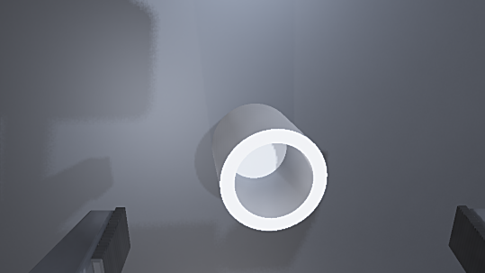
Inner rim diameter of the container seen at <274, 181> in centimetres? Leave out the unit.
2.5
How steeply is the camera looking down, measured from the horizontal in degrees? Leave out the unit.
71
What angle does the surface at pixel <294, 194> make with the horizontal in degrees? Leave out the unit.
89
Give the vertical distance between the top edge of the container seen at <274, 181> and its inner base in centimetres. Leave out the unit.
3.3
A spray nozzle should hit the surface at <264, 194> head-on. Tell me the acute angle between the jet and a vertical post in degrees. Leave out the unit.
89
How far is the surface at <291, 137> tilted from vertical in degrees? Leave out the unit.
89
